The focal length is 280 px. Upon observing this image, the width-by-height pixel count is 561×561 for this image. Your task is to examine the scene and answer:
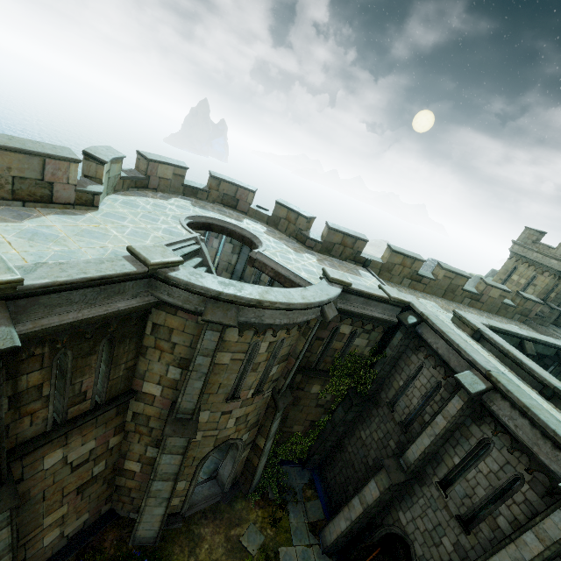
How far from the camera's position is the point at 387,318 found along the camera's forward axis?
473 inches

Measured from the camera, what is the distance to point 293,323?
898 cm

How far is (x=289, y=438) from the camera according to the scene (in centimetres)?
1438

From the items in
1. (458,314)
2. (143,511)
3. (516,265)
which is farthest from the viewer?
(516,265)

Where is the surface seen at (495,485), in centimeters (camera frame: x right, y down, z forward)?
(611, 581, 797)

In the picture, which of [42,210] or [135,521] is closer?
[42,210]

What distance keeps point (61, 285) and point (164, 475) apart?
24.7 feet

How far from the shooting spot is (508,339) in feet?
47.4

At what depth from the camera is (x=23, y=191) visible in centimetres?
702

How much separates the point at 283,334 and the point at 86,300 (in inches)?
214

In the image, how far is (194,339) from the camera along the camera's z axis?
25.9 feet

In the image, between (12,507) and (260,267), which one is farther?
(260,267)

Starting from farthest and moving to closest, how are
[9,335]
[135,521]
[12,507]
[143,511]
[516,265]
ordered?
[516,265] > [135,521] > [143,511] > [12,507] > [9,335]

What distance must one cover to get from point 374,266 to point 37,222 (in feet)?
45.7

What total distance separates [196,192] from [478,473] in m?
15.8

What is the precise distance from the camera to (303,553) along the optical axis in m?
11.7

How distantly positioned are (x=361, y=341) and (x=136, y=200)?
36.7ft

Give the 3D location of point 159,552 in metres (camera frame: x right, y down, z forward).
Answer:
(-4.39, 9.83, 10.13)

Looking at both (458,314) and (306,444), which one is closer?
(458,314)

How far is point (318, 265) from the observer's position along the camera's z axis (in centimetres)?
1244

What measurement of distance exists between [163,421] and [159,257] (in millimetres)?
5717

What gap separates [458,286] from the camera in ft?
56.1

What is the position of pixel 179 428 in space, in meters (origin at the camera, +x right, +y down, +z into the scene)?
(-3.13, 4.56, 8.66)
